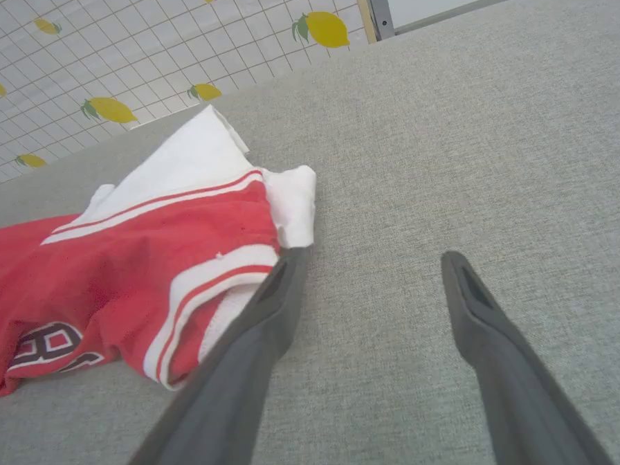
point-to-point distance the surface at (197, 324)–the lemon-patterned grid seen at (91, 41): 35.8 inches
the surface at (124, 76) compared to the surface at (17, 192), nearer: the surface at (17, 192)
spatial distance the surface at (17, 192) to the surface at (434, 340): 18.7 inches
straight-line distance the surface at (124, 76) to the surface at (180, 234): 34.6 inches
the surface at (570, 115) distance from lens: 7.1 inches
